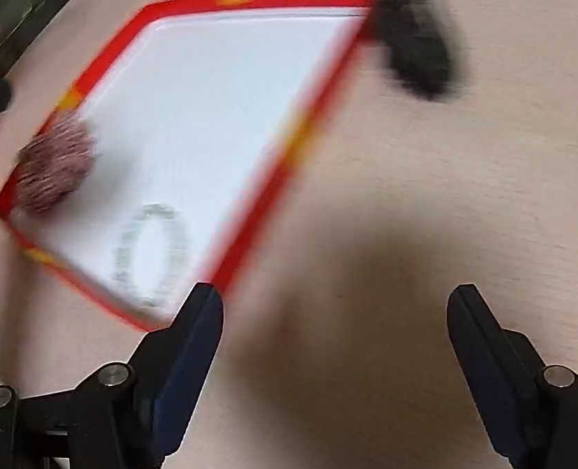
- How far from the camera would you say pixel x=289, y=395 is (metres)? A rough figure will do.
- 0.18 metres
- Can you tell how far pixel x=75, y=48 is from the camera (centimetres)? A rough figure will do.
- 49 centimetres
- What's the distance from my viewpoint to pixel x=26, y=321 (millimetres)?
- 270 millimetres
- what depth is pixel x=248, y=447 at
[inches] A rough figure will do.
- 7 inches
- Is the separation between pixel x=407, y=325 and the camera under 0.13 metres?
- no
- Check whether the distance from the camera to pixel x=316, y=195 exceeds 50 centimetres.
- no
